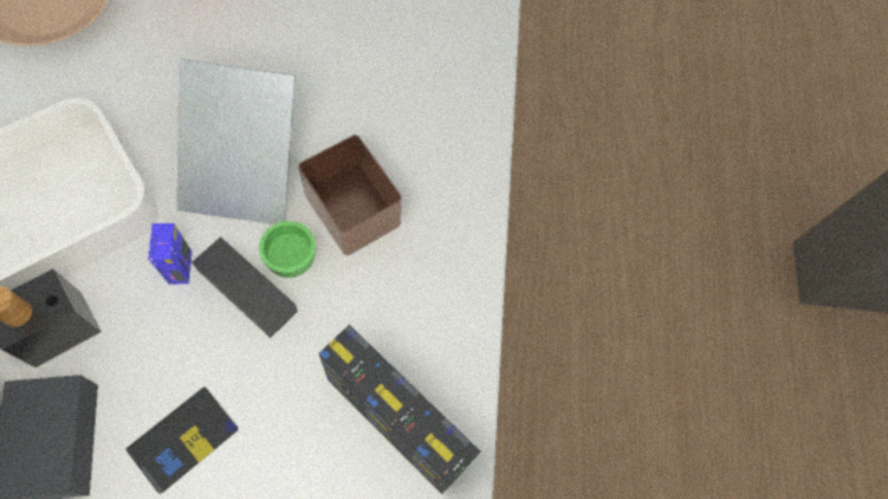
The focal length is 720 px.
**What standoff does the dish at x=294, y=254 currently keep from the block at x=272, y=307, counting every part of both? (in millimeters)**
Roughly 9 mm

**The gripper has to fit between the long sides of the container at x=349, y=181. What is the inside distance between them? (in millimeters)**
Roughly 66 mm

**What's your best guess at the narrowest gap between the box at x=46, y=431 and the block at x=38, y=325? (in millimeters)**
Roughly 21 mm

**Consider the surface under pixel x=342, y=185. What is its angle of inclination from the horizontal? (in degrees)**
Roughly 0°

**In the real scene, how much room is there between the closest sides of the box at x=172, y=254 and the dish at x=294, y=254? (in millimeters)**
Roughly 69 mm

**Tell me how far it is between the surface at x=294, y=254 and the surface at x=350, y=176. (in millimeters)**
Roughly 105 mm

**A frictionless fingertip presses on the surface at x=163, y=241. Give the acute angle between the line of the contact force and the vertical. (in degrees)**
Roughly 1°

